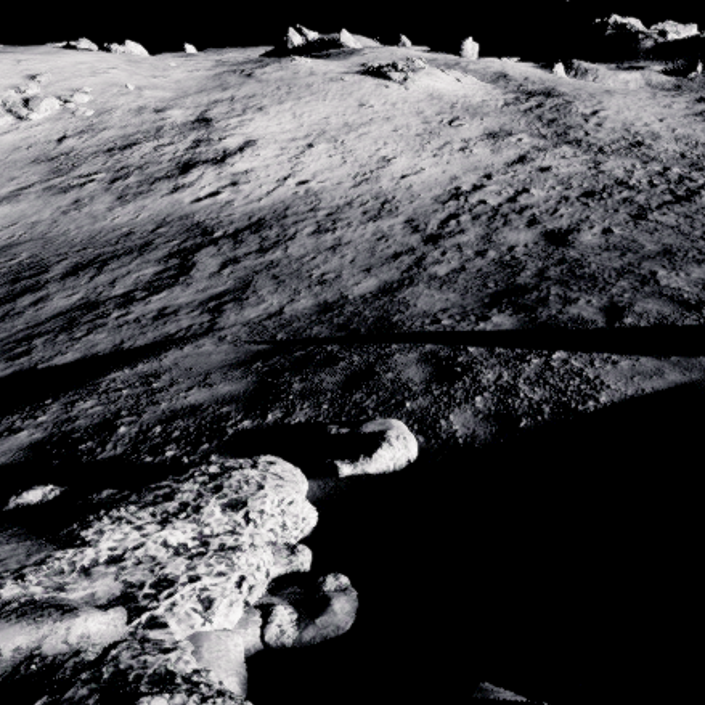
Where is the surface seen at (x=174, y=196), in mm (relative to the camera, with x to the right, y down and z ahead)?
(-6225, -5437, 19432)

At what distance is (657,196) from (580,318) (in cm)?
1132

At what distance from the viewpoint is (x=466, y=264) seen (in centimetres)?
1145

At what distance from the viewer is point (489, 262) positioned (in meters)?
11.4

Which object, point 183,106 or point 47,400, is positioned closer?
point 47,400

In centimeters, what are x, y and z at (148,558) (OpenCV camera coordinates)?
(-96, 98, 245)

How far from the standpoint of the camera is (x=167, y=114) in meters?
29.7

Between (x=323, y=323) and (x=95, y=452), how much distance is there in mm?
4615

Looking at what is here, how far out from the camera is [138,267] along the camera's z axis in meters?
13.7

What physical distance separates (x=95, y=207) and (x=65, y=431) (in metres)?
15.8

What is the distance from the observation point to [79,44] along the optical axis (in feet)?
131

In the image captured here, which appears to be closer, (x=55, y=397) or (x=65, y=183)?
(x=55, y=397)

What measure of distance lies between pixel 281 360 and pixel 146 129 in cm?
2471

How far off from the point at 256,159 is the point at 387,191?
24.1 ft

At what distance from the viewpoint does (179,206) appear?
18555 millimetres

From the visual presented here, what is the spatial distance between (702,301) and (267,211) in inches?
529

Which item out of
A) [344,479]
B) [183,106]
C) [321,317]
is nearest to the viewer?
[344,479]

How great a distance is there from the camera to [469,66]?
58.8m

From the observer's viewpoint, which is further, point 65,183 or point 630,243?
point 65,183

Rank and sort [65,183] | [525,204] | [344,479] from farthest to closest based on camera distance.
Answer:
[65,183], [525,204], [344,479]

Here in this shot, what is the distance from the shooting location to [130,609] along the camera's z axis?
2.15 metres

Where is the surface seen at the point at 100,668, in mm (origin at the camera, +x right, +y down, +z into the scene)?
(-872, 1102, 1776)

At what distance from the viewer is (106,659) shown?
183cm
